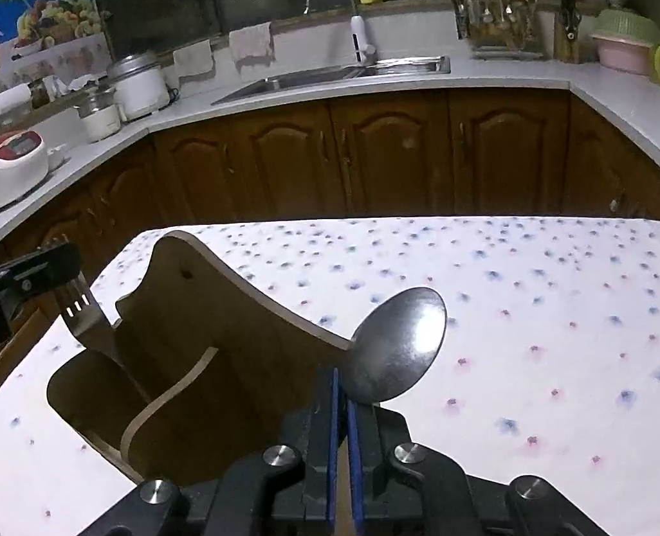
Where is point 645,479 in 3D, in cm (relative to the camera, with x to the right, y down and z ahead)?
(20.0, 13.4, 16.3)

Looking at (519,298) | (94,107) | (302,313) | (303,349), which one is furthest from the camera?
(94,107)

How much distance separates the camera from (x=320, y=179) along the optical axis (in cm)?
126.3

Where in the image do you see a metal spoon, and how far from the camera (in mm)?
(399, 344), 101 mm

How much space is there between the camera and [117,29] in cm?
175.0

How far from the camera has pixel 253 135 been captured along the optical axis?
4.030 feet

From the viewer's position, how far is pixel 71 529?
0.673ft

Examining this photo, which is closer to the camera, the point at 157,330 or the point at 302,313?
the point at 157,330

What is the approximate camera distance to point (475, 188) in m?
1.134

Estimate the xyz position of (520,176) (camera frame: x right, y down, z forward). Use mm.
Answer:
(567, -275, 1064)

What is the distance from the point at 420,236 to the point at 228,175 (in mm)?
1055

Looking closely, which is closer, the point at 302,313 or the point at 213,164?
the point at 302,313

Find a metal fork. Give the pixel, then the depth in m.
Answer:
(80, 312), 0.166 m

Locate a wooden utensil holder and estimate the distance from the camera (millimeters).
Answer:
[225,348], 157 millimeters

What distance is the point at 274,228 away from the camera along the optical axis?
519 mm

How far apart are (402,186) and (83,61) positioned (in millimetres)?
1808

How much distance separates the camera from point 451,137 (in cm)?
106.7

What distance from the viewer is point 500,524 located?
2.34 inches

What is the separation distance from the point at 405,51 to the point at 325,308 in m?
1.390

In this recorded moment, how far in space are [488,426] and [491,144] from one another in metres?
0.994
